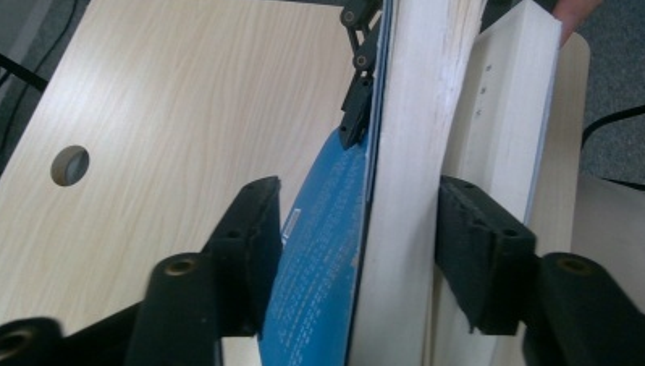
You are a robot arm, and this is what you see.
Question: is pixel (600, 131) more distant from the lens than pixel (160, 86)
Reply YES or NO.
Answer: YES.

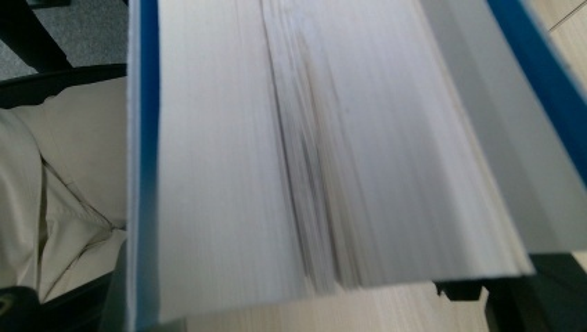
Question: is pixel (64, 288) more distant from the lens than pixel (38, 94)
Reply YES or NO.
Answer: NO.

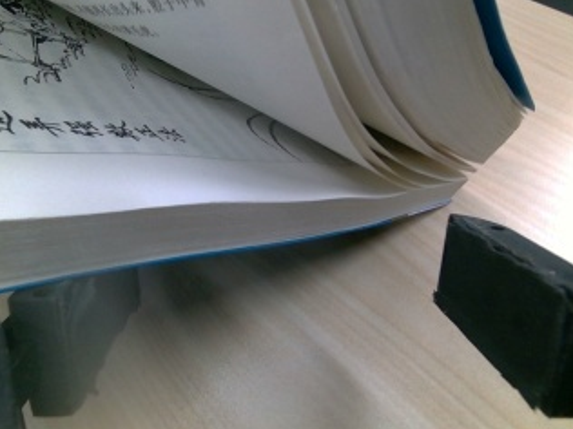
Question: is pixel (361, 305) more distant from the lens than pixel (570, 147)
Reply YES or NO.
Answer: NO.

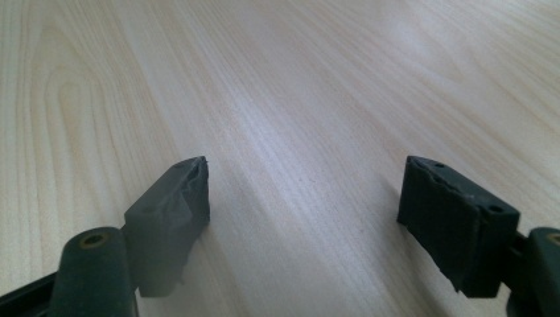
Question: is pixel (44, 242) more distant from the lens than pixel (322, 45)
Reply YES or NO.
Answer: NO.

